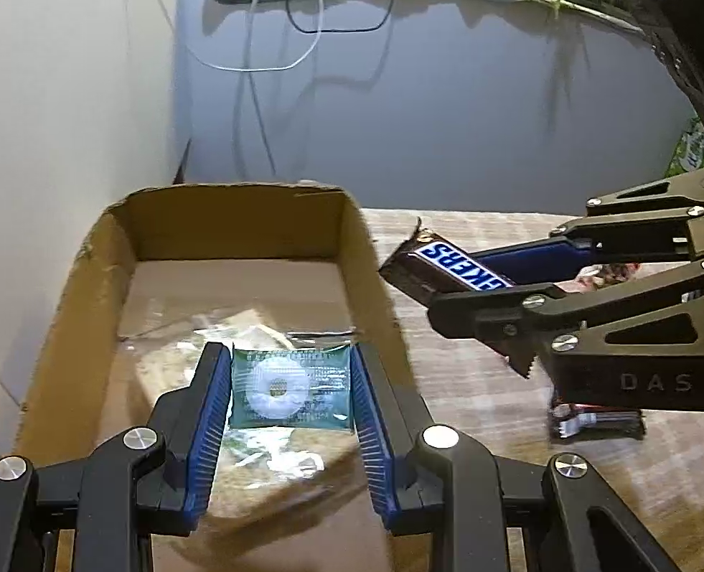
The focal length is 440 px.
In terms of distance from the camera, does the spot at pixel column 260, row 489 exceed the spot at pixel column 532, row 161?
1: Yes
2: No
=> 2
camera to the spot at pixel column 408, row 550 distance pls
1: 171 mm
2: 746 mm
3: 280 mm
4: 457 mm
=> 1
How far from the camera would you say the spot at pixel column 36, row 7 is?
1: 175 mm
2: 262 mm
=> 1
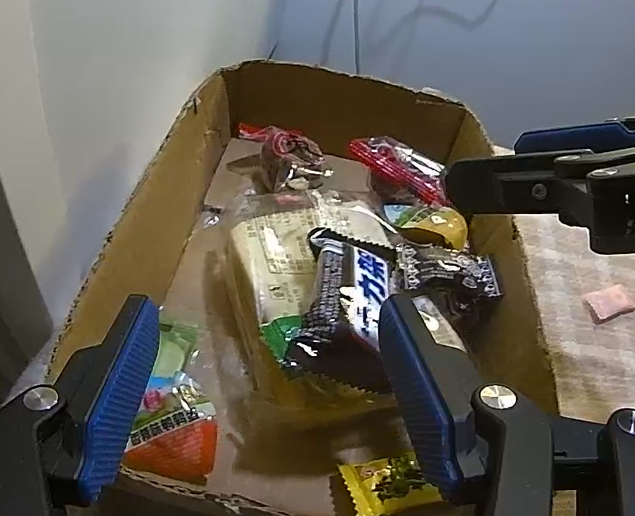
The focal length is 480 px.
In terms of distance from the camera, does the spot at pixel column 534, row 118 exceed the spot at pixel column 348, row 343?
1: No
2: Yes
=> 2
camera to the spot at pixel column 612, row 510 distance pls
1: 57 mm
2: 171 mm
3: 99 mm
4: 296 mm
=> 1
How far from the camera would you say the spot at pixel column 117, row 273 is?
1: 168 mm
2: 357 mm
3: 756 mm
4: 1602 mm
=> 1
